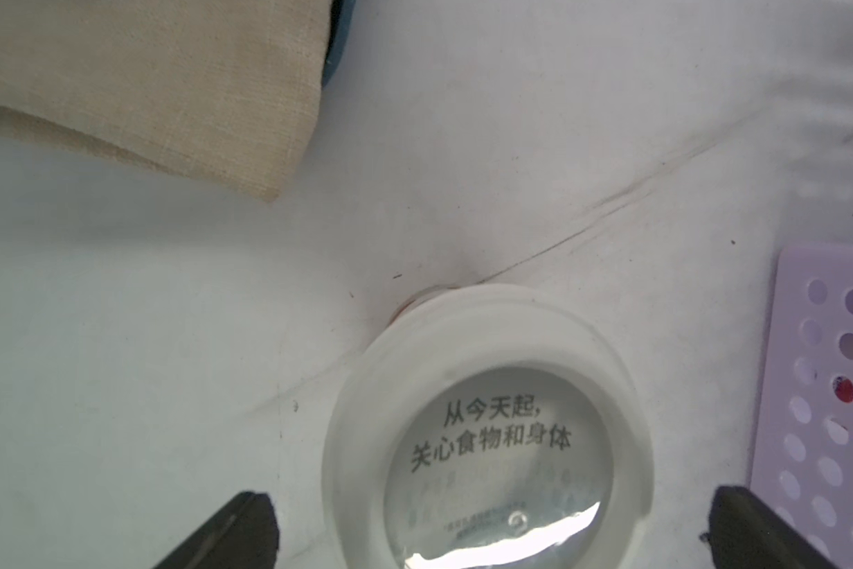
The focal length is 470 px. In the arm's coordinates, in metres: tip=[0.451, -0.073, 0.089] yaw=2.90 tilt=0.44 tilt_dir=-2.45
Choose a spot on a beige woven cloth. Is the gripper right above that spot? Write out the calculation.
Beige woven cloth: at (172, 75)
Going straight down, the gripper lands at: (470, 491)
Error right in the image ≈ -0.063 m
Error up in the image ≈ 0.086 m
Image right, in the arm's axes = (cos(yaw), sin(yaw)) = (cos(2.90), sin(2.90)) = (-0.971, 0.239)
Image up, in the arm's axes = (-sin(yaw), cos(yaw)) = (-0.239, -0.971)
Move = error right × image right + error up × image up = -0.063 × (-0.971, 0.239) + 0.086 × (-0.239, -0.971) = (0.041, -0.099) m
Goal = tip + move = (0.451, -0.073) + (0.041, -0.099) = (0.492, -0.172) m
Length of the move = √(0.041² + (-0.099)²) = 0.107 m
Lined up (within 0.02 m)? 0.107 ≥ 0.02, so no
